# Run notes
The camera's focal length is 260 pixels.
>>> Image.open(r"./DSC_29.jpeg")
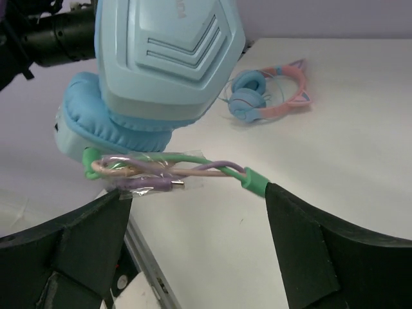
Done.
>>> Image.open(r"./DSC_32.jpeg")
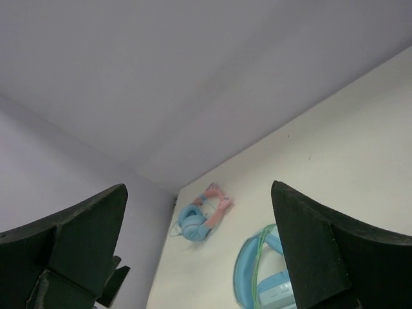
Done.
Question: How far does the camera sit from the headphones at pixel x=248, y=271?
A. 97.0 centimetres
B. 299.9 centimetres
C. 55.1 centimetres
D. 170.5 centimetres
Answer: C

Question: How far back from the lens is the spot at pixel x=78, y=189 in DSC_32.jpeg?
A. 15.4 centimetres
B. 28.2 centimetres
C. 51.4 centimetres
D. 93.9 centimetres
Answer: D

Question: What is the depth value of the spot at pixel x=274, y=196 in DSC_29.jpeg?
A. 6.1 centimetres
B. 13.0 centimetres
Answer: B

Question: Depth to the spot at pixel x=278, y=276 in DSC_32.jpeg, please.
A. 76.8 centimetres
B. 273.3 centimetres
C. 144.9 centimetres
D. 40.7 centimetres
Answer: D

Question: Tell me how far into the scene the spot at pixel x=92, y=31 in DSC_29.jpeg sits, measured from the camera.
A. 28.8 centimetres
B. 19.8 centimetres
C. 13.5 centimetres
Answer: A

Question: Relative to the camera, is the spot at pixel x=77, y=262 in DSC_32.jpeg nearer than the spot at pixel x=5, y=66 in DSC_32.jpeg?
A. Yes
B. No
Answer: A

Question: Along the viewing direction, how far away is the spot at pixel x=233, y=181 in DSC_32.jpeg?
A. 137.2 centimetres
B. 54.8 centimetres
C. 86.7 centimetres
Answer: C

